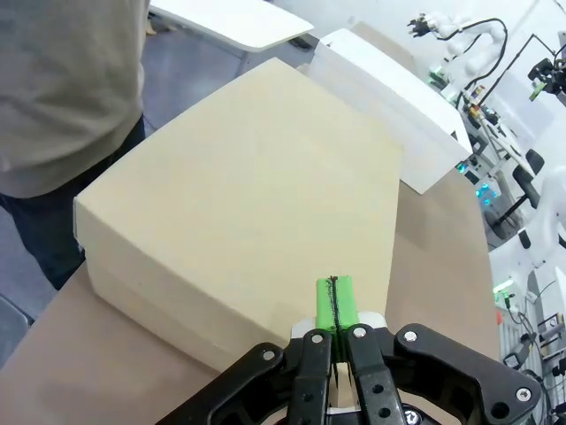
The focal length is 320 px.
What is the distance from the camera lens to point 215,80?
7.169 feet

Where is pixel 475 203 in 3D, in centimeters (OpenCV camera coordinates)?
(50.9, -3.9, 75.4)

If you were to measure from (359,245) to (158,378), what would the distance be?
20.1 centimetres

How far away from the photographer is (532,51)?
2069mm

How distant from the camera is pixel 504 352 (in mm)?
659

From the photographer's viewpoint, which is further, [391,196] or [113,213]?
[391,196]

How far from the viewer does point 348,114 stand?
0.395 meters

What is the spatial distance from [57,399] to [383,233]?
316 mm

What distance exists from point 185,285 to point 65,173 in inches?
13.71

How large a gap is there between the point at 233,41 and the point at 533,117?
3077 mm

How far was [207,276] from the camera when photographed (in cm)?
17.5

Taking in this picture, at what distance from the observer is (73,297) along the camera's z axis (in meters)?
0.234

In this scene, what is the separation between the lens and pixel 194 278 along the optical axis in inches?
6.68

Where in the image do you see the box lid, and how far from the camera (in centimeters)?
[240, 196], 22.4 centimeters

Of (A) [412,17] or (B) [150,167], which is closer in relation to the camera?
(B) [150,167]

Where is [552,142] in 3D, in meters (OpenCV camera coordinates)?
(2.685, -0.752, 2.350)

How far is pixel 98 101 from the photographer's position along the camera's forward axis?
363mm

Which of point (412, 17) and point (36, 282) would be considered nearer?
point (36, 282)
